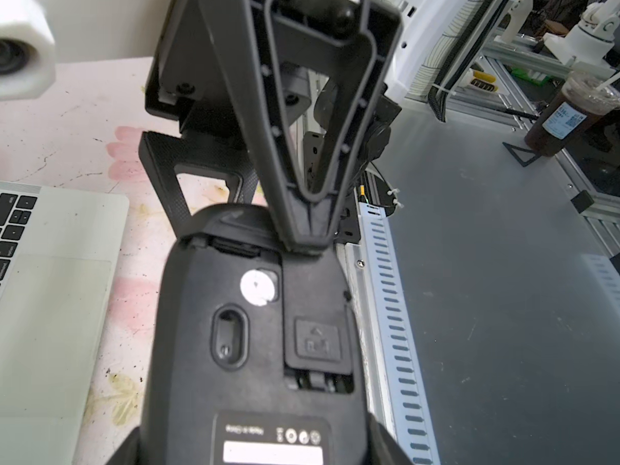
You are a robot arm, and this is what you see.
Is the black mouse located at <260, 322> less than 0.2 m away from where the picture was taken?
yes

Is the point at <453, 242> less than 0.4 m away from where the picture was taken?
no

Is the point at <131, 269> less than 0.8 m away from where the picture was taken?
yes

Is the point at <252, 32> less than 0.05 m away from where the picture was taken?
no

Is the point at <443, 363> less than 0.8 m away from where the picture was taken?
yes

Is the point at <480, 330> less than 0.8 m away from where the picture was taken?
yes

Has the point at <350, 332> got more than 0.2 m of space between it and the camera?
no

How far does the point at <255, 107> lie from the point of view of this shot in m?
Estimated at 0.096 m.

